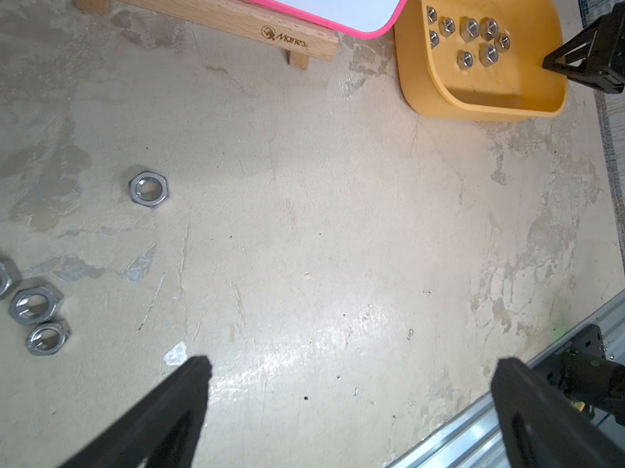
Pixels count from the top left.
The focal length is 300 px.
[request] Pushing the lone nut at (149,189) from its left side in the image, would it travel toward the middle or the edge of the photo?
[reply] The middle
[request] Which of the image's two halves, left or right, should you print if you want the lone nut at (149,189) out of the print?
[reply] Right
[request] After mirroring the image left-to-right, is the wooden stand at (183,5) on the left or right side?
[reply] Right
